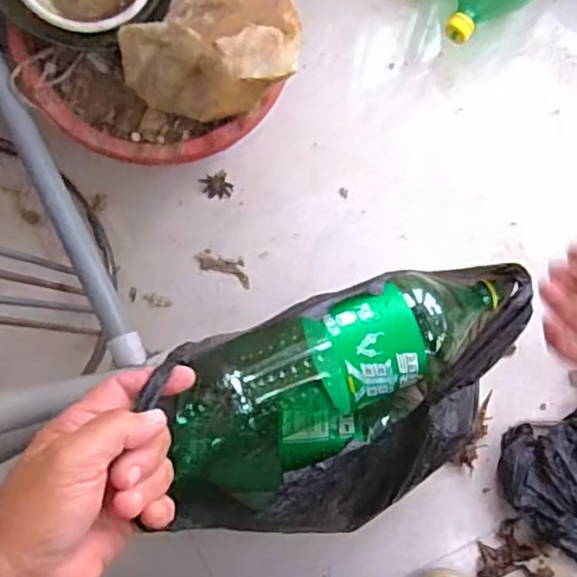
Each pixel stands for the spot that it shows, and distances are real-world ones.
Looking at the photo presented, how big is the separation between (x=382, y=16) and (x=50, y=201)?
17.67 inches

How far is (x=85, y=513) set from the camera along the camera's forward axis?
0.301 m

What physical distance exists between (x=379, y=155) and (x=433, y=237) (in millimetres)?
119

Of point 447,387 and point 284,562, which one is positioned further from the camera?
point 284,562

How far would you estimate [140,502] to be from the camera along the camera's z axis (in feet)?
1.046

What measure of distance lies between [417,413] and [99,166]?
0.476m

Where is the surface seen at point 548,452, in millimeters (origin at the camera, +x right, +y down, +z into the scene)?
(300, 189, 641)

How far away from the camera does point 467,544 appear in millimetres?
675

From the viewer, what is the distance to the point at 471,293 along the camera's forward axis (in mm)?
543

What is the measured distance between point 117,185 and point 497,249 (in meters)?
0.459

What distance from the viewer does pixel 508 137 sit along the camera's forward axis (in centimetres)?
73.1

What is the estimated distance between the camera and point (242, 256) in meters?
0.725

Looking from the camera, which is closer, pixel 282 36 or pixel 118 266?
pixel 282 36

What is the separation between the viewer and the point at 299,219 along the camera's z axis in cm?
73.0

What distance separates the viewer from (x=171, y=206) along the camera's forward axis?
74.1 centimetres

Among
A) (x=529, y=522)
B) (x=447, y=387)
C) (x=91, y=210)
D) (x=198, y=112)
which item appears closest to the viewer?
(x=447, y=387)

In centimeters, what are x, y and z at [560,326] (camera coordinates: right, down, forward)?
(20.9, 2.9, 43.4)

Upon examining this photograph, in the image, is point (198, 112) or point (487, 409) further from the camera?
point (487, 409)

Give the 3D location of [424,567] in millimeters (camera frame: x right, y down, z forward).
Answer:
(162, 331, 664)

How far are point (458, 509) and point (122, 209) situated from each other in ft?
1.764

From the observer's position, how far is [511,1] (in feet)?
2.313

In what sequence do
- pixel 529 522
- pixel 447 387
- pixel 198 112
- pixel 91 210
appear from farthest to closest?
pixel 91 210 → pixel 529 522 → pixel 198 112 → pixel 447 387

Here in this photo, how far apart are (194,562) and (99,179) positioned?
46.5cm
